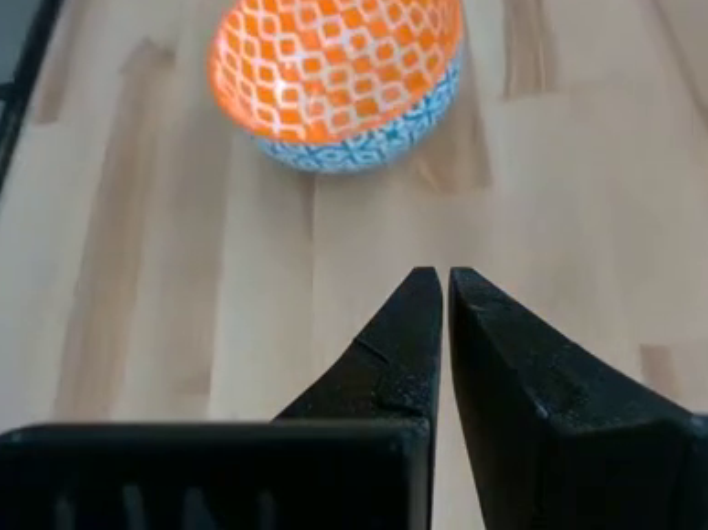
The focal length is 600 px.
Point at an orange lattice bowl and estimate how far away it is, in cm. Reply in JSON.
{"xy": [337, 42], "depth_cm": 31.4}
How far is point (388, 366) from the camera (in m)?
0.069
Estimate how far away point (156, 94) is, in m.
0.350
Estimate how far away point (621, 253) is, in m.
0.247
